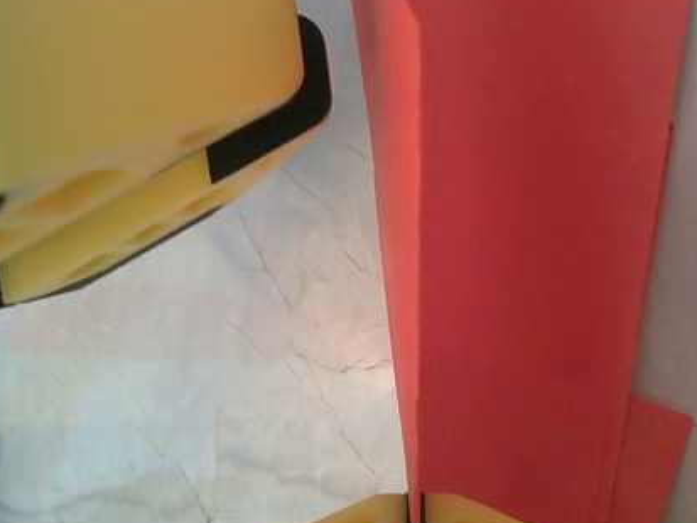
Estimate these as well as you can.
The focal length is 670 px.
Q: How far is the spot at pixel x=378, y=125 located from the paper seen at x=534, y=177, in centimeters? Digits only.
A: 4.6
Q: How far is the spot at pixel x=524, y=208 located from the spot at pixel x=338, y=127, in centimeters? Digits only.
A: 6.7
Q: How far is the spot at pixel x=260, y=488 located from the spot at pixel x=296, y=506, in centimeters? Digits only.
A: 1.6
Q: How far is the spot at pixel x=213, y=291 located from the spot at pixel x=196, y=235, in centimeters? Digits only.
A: 2.2
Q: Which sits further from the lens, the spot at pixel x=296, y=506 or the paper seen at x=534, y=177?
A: spot at pixel x=296, y=506
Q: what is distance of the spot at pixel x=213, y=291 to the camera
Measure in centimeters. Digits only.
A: 20.2
